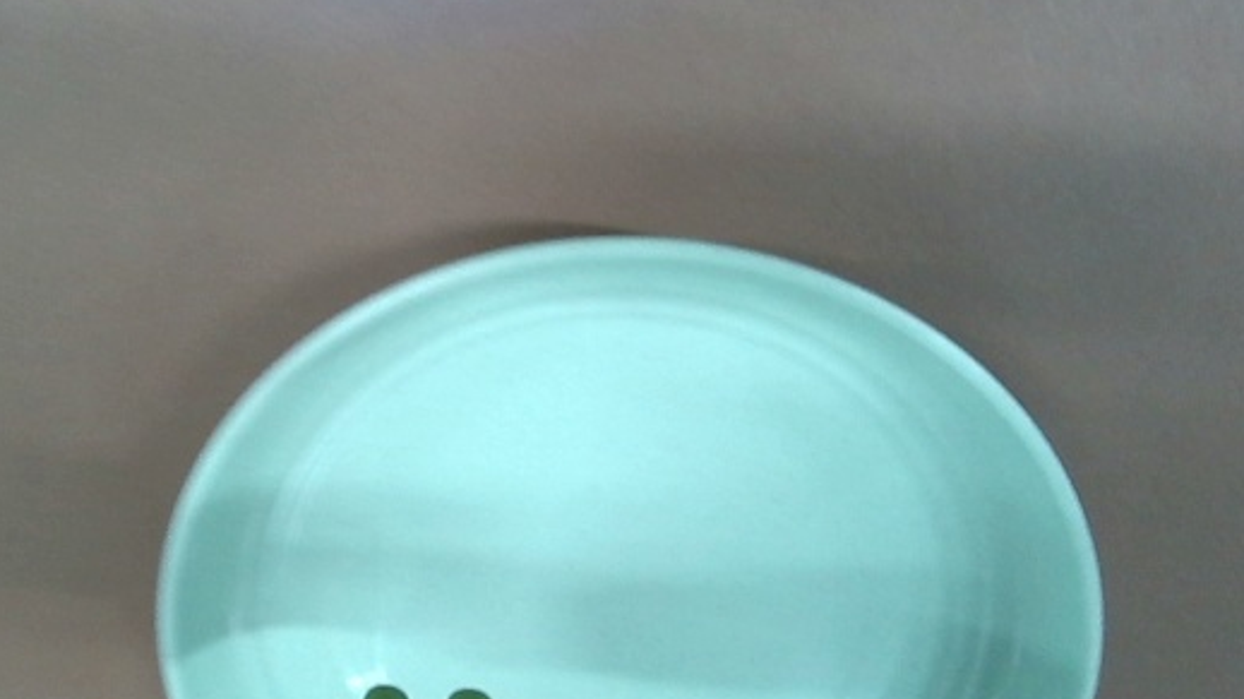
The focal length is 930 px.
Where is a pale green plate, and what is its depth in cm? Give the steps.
Position in the image: (680, 498)
Endpoints: (198, 465), (1098, 653)
Span in pixels = √((1098 - 198)² + (653 - 465)²) = 919 px
True span ≈ 18.5 cm
Depth = focal length · true span / span in pixels = 930 · 18.5 / 919 = 18.7 cm
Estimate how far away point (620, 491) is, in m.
0.206
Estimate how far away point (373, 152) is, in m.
0.185
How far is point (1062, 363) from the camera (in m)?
0.191
